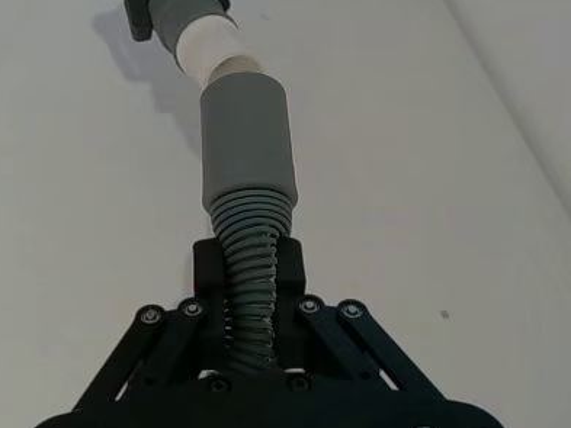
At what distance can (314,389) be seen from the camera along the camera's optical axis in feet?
0.40

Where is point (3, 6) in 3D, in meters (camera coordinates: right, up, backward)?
(-0.187, 0.138, -0.355)

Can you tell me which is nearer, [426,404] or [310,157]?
[426,404]

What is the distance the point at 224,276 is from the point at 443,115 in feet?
1.04

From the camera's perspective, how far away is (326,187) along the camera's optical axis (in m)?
0.36

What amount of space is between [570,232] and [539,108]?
12.0cm

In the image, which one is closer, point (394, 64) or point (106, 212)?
point (106, 212)

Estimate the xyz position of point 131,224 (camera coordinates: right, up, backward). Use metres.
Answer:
(-0.084, -0.006, -0.306)

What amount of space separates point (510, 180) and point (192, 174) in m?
0.23

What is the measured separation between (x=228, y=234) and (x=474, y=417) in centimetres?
8.0

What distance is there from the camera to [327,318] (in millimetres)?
151

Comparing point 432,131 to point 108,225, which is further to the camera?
point 432,131

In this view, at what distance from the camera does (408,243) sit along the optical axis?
0.36m

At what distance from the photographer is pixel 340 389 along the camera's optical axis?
12.1 cm

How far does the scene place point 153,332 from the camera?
0.466 feet

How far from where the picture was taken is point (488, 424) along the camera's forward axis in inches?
4.52

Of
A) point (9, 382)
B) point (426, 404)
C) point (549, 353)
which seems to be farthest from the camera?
point (549, 353)

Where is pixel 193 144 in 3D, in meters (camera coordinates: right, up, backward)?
(-0.056, 0.043, -0.345)

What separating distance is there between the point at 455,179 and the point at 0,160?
289mm

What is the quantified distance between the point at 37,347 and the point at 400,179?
24.3 centimetres

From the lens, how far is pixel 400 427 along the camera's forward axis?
11.3 cm

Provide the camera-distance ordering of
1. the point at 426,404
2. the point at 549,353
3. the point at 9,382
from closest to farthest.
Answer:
1. the point at 426,404
2. the point at 9,382
3. the point at 549,353

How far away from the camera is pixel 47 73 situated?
0.34 metres
